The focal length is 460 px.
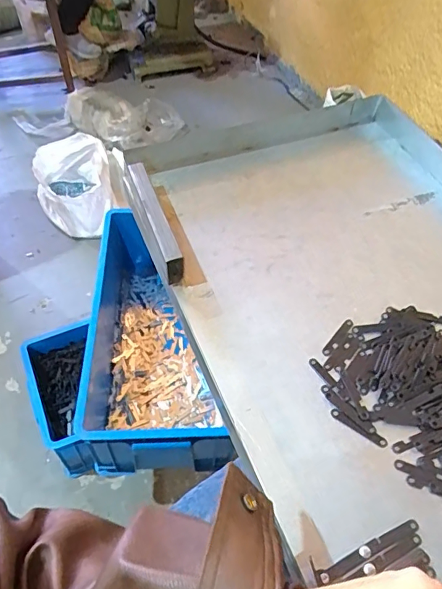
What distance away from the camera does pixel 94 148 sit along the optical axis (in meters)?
1.79

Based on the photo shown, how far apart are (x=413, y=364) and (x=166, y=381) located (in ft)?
2.40

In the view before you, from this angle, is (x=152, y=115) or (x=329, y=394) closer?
(x=329, y=394)

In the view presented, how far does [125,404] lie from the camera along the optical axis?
3.418 ft

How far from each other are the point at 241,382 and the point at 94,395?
2.263ft

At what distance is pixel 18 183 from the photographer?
1.89 metres

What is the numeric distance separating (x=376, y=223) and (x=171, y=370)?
2.198 ft

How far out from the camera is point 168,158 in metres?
0.63

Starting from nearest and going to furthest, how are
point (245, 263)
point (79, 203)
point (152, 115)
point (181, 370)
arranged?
point (245, 263), point (181, 370), point (79, 203), point (152, 115)

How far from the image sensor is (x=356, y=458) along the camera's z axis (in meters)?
0.39

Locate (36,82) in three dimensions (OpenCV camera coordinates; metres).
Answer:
(-0.970, -1.112, 2.432)

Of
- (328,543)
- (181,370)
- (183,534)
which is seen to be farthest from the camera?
(181,370)

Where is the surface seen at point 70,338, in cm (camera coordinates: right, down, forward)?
(-39.3, 11.4, 121.1)

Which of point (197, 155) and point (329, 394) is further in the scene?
point (197, 155)

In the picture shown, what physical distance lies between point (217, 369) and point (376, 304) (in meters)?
0.18

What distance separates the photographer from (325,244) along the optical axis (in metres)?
0.55

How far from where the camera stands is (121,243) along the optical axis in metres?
1.22

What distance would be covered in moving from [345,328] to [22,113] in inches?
97.74

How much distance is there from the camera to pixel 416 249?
1.812 ft

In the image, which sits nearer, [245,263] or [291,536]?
[291,536]

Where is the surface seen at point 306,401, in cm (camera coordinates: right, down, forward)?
(7.7, 9.6, 41.9)

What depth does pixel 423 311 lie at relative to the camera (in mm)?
488

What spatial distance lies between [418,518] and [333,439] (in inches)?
3.33
